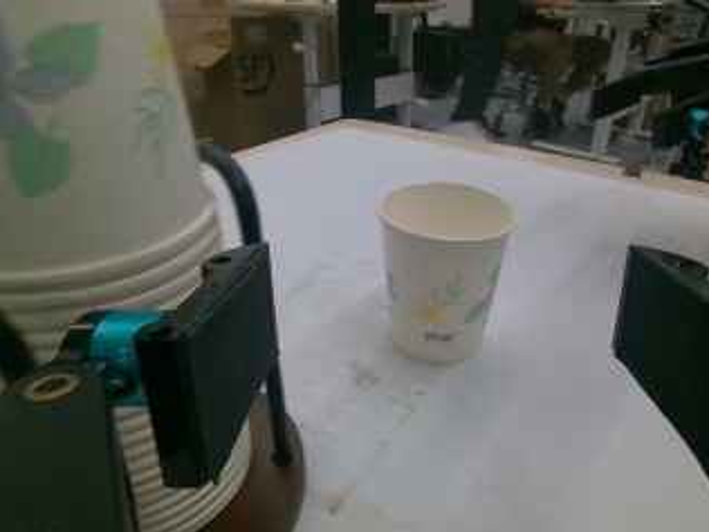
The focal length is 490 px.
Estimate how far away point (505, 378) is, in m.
0.260
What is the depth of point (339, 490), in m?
0.199
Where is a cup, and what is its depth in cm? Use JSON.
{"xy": [445, 218], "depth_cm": 28.0}
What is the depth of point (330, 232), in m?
0.403
